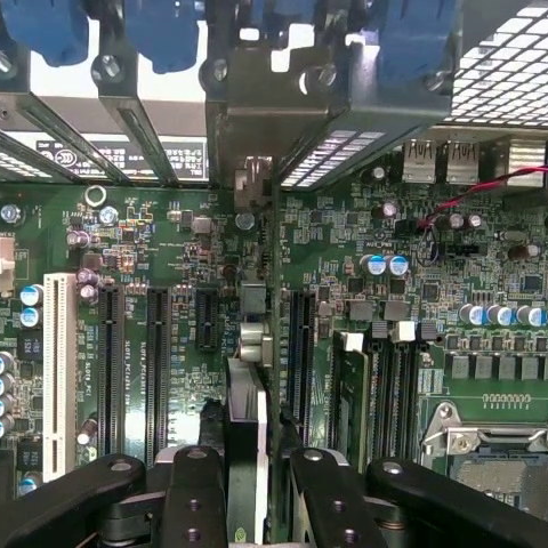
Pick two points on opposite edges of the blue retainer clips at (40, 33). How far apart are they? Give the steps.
Actual span ~ 1.3 cm
Edge pixels: (8, 33), (88, 33)
Apparent span = 88 - 8 = 80 px
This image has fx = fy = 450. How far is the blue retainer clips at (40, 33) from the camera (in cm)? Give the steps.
Depth = focal length * actual span / apparent span = 450 * 1.3 / 80 = 7.3 cm
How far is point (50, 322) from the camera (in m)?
0.183
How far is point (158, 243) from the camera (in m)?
0.194
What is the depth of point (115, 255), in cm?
19.4
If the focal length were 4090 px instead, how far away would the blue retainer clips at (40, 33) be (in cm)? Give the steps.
Depth = focal length * actual span / apparent span = 4090 * 1.3 / 80 = 66.5 cm
